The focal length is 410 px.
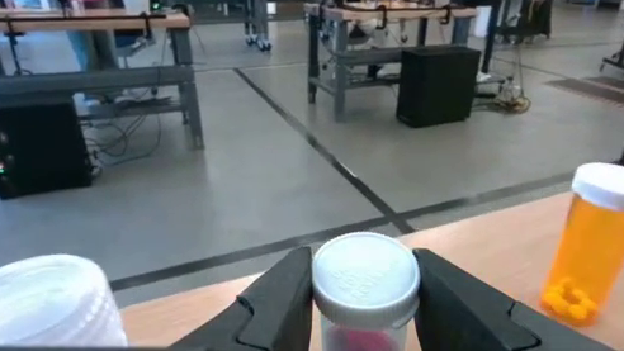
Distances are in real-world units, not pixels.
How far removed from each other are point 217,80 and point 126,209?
2499mm

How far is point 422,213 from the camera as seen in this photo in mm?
2064

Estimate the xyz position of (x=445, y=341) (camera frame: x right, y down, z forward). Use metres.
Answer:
(0.027, 0.034, 0.080)

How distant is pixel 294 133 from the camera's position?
120.50 inches

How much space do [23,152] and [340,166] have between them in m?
1.730

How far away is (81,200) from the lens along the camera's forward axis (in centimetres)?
223.1

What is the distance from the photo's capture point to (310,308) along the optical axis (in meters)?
0.090

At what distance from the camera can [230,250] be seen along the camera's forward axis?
6.021 feet

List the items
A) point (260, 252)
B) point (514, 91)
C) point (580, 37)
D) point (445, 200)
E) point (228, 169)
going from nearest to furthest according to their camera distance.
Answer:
point (260, 252) < point (445, 200) < point (228, 169) < point (514, 91) < point (580, 37)

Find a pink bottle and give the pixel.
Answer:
[363, 308]

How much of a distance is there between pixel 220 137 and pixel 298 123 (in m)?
0.622

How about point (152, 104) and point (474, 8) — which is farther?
point (474, 8)

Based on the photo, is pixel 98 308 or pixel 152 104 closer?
pixel 98 308

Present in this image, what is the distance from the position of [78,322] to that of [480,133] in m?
3.218

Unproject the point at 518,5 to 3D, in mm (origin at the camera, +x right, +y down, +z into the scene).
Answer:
(2266, -1864, 4478)

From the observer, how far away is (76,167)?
2.345m

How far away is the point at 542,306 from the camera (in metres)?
0.163

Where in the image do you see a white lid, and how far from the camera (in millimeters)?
[31, 307], 93 millimeters

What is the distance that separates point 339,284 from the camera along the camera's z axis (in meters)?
0.092
